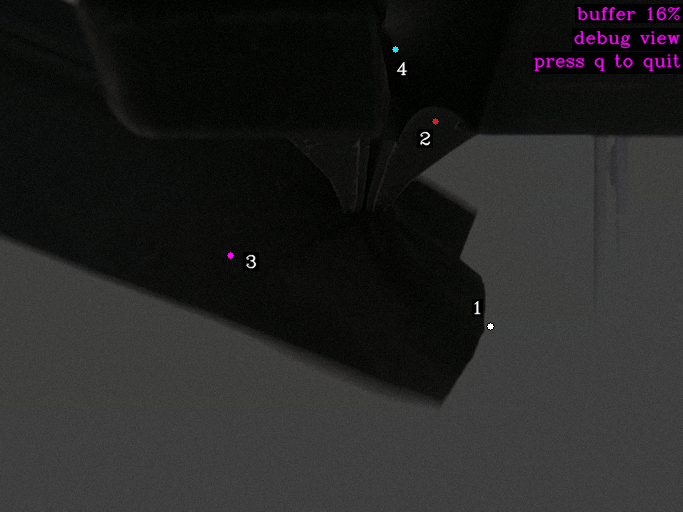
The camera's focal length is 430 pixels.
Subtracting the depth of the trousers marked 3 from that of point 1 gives 0.048 meters.
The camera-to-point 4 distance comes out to 0.066 meters.
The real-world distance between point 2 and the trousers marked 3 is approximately 0.128 meters.
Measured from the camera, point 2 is 0.071 meters away.
